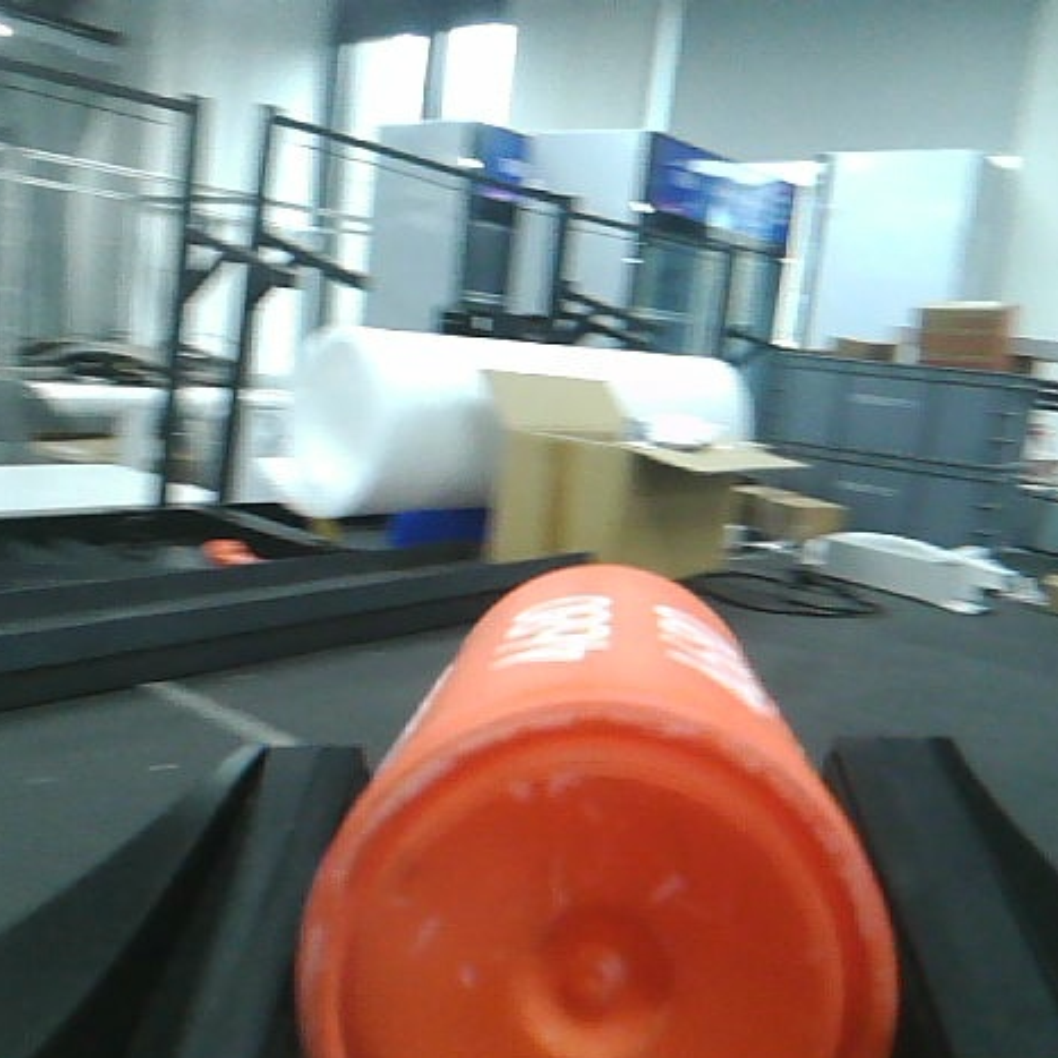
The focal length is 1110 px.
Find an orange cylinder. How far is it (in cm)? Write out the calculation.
Location: (603, 839)
Opposite edges: (343, 825), (850, 825)
Span in pixels = 850 - 343 = 507 px
True span ≈ 4.1 cm
Distance = focal length * true span / span in pixels = 1110 * 4.1 / 507 = 9.0 cm
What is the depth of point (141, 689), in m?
1.05
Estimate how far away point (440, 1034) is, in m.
0.09
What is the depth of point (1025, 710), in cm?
129.3
